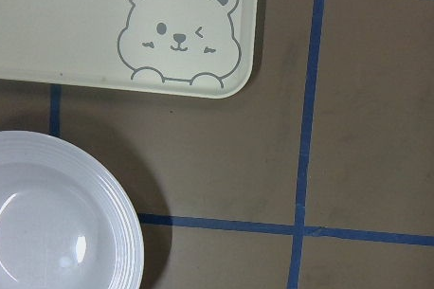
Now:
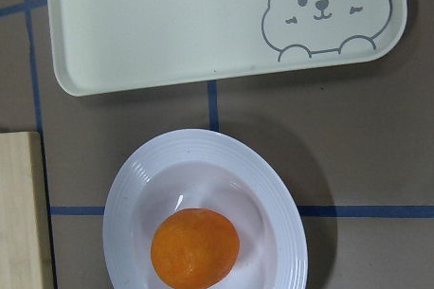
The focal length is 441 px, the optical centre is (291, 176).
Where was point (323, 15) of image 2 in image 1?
[179, 47]
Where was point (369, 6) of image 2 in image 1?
[221, 50]
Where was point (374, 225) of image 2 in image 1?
[205, 235]
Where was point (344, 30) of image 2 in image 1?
[197, 65]
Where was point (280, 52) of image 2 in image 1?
[133, 71]
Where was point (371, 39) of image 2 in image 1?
[220, 79]
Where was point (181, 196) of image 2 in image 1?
[13, 195]
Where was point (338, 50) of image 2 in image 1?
[190, 82]
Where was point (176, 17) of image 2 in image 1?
[21, 10]
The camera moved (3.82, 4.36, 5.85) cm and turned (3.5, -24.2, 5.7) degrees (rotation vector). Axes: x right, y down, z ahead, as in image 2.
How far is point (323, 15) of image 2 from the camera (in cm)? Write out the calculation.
In image 1: (179, 47)
Lens distortion: small
Corrected for the turn = (179, 47) rotated by (-3.5, 24.2, -5.7) degrees = (358, 81)
Parallax in y = 81 - 15 = 66 px
Pixels from centre = 81 - 176 = -95 px
Depth = (focal length * move down - pixels from centre * move ahead) / parallax = (441 * 4.36 - (-95) * 5.85) / 66 = (1922.76 - (-555.75)) / 66 = 2478.51 / 66 = 37.6 cm
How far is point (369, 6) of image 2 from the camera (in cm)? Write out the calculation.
In image 1: (221, 50)
Lens distortion: small
Corrected for the turn = (221, 50) rotated by (-3.5, 24.2, -5.7) degrees = (399, 75)
Parallax in y = 75 - 6 = 69 px
Pixels from centre = 75 - 176 = -101 px
Depth = (focal length * move down - pixels from centre * move ahead) / parallax = (441 * 4.36 - (-101) * 5.85) / 69 = (1922.76 - (-590.85)) / 69 = 2513.61 / 69 = 36.4 cm
